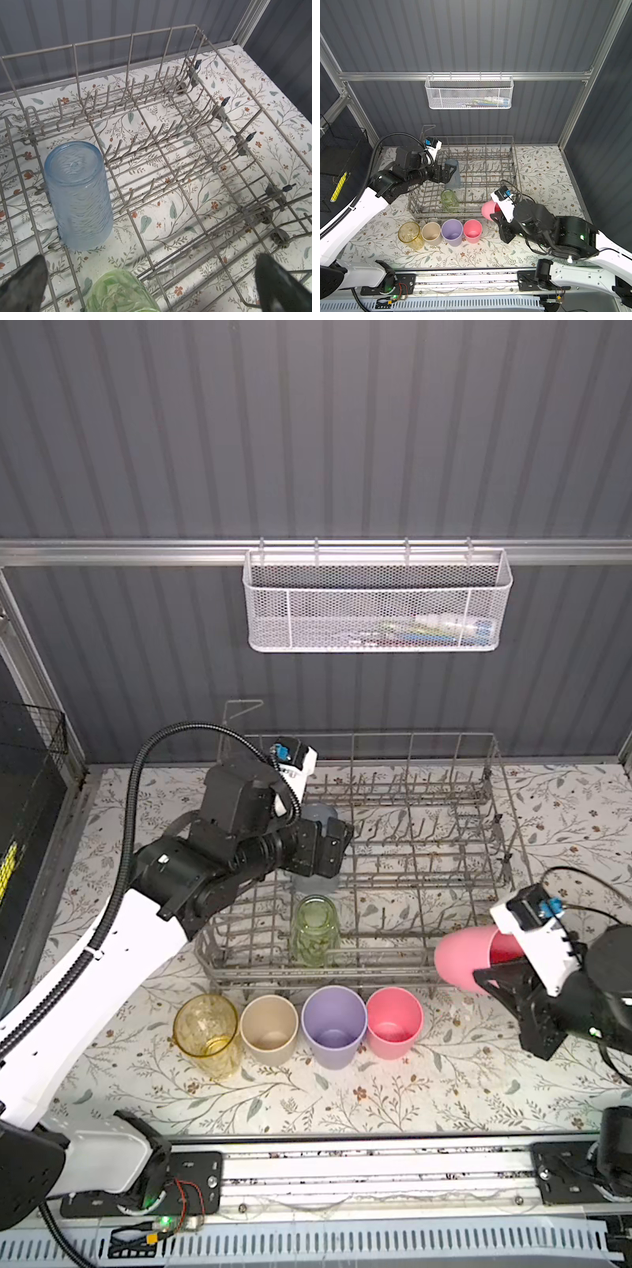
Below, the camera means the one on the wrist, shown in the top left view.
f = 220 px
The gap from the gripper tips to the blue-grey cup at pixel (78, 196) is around 0.169 m.
